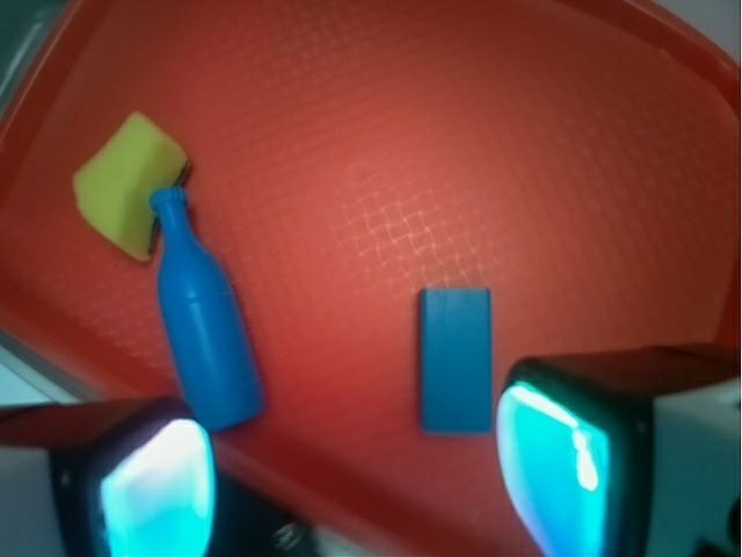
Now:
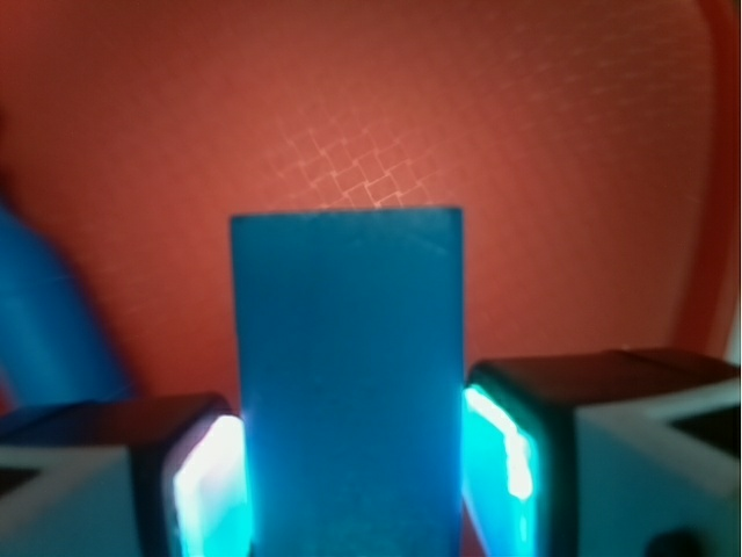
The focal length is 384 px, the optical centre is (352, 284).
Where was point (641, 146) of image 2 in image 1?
[673, 250]
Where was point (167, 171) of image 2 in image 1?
[301, 226]
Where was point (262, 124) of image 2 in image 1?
[375, 202]
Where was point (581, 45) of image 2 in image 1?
[630, 165]
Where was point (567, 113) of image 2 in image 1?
[613, 218]
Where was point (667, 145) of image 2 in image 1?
[695, 251]
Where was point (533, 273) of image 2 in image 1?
[573, 341]
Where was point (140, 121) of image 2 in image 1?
[286, 187]
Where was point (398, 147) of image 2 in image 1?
[475, 231]
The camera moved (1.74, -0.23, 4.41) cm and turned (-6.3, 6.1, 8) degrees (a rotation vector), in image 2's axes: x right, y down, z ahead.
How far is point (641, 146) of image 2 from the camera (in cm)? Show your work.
In image 1: (673, 250)
Lens distortion: too large to triangulate
Depth ≈ 14.5 cm
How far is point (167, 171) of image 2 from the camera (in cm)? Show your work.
In image 1: (301, 226)
Lens distortion: small
Without the rotation = (301, 226) rotated by (6.3, -6.1, -8) degrees = (246, 191)
Parallax in x = 246 − 167 = 79 px
Pixels from centre = 246 − 352 = -106 px
Depth = (focal length × move right − pixels from centre × move ahead) ÷ parallax = (384 × 1.74 − (-106) × 4.41) ÷ 79 = (668.16 − (-467.46)) ÷ 79 = 1135.62 ÷ 79 = 14.4 cm
